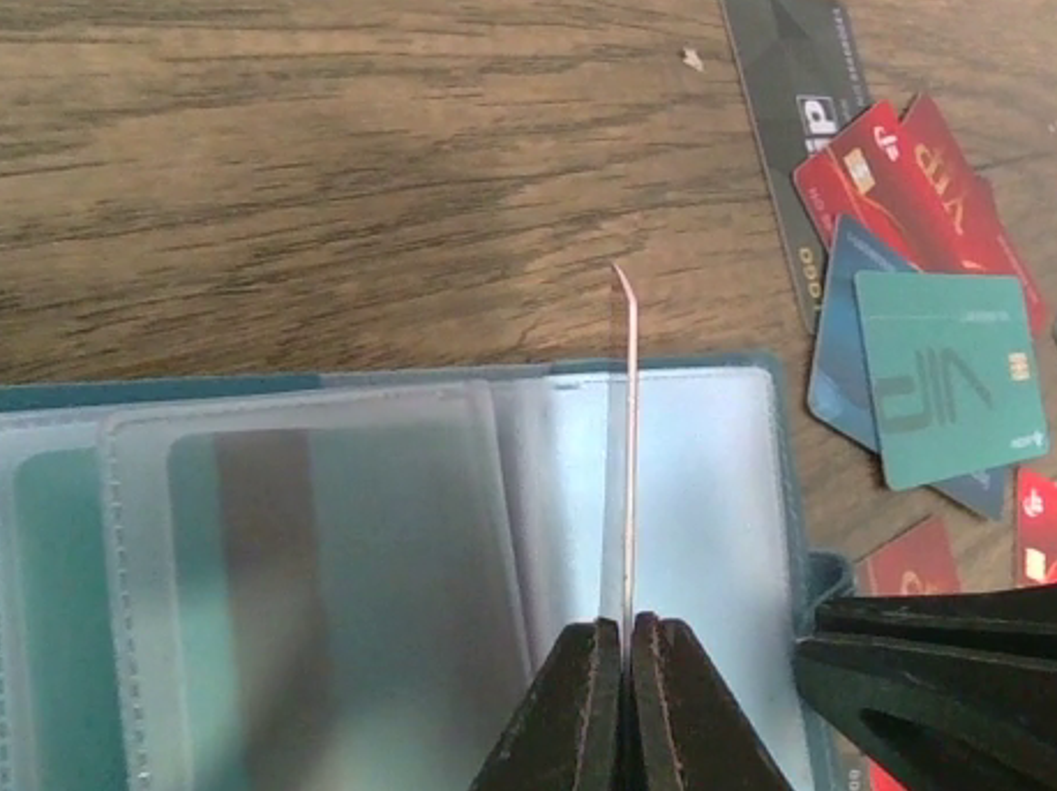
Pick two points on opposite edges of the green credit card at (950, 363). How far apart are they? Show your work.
True size ≈ 5.3 cm
Edges: (936, 276), (969, 472)
Apparent size = √((969 − 936)² + (472 − 276)²) = 199 px
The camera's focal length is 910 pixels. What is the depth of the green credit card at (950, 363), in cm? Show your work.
Depth = focal length × true size ÷ apparent size = 910 × 5.3 ÷ 199 = 24.2 cm
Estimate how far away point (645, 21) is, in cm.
19.0
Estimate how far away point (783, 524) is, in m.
0.177
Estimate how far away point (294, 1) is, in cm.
13.8
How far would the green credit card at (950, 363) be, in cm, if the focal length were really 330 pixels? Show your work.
Depth = focal length × true size ÷ apparent size = 330 × 5.3 ÷ 199 = 8.8 cm
